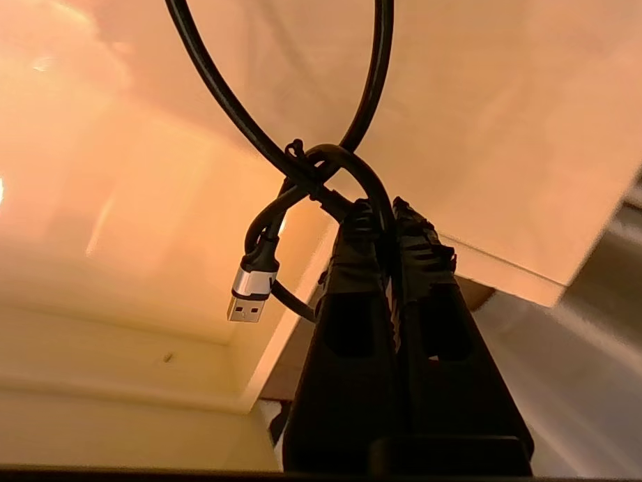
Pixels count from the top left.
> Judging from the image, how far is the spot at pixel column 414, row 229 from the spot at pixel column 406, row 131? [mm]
106 millimeters
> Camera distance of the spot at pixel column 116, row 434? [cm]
28.2 centimeters
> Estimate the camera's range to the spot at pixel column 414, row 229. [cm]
11.2 centimeters
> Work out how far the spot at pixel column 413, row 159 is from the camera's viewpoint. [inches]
8.3 inches
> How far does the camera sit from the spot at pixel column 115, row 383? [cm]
30.3 centimeters
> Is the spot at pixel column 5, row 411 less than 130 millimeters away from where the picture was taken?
No
